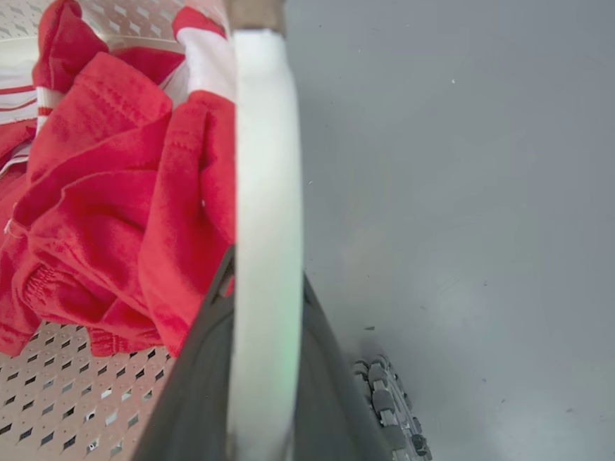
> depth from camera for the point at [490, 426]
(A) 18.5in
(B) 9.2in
(A)
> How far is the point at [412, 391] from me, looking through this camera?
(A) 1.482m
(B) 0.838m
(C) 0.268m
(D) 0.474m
(D)
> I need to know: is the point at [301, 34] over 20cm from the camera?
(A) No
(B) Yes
(B)
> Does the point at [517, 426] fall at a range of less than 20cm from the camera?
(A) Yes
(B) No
(B)
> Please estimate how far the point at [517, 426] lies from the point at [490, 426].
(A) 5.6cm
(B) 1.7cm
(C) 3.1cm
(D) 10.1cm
(C)
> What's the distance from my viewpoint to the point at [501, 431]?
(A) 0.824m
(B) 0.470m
(B)
